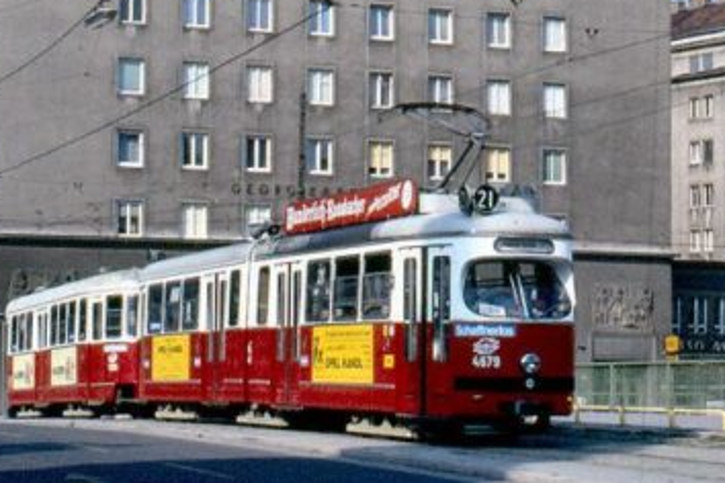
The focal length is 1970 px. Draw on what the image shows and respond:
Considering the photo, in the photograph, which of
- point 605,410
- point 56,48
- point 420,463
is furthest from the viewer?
point 56,48

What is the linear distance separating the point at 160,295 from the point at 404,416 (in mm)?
12775

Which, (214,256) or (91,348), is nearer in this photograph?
(214,256)

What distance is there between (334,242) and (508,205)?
11.0ft

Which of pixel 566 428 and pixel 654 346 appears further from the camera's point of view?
pixel 654 346

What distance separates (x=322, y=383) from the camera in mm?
30700

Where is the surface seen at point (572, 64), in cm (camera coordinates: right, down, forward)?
(827, -699, 7736)

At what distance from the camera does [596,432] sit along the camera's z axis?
33520 mm

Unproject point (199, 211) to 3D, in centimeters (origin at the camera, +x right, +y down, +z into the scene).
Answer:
(-598, -110, 7343)

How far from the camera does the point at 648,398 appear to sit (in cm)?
4153

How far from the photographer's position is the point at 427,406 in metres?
27.4

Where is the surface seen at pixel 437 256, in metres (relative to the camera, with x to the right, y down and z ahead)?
(1.03, 0.21, 27.29)

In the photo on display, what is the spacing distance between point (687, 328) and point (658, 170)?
644cm

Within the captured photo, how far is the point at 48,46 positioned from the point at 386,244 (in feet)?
148

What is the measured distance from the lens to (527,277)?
2773 cm

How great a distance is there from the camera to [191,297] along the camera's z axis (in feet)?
124

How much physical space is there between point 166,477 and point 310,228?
1108 cm

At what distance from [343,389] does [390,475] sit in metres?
8.06

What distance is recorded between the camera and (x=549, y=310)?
91.4 ft

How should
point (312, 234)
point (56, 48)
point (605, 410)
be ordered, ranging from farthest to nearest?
1. point (56, 48)
2. point (605, 410)
3. point (312, 234)

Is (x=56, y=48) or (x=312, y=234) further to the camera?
(x=56, y=48)

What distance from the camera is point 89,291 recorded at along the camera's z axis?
4505cm

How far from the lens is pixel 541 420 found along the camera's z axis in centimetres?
2927
